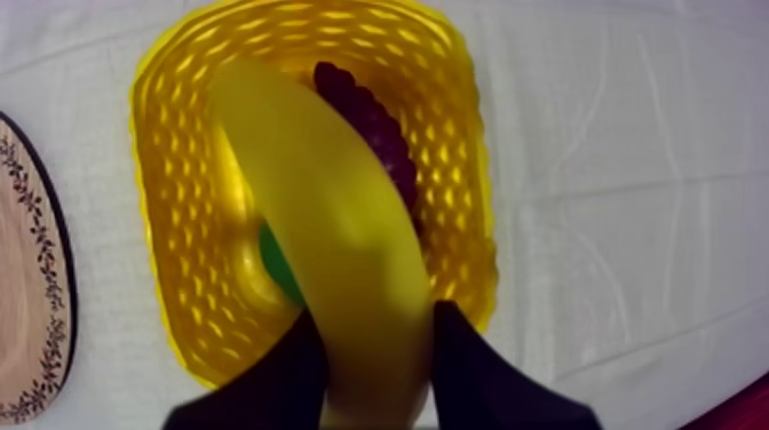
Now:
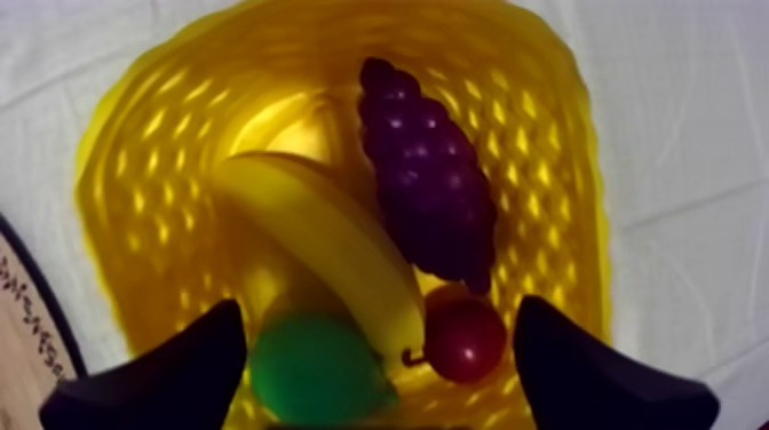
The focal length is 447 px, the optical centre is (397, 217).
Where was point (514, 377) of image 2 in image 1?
hidden
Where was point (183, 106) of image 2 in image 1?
[204, 58]
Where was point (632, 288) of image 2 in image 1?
[543, 257]
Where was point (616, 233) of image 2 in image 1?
[527, 206]
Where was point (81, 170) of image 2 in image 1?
[136, 78]
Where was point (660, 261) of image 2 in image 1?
[570, 237]
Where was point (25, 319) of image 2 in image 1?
[32, 229]
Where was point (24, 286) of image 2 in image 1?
[39, 199]
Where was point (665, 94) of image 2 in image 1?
[576, 98]
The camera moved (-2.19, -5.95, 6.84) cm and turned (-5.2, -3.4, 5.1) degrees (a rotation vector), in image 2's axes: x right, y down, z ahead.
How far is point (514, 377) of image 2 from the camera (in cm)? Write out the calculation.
In image 1: hidden, so can't triangulate
Estimated depth ≈ 22.7 cm
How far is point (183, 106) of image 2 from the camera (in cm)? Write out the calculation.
In image 1: (204, 58)
Lens distortion: too large to triangulate
Estimated depth ≈ 16.1 cm
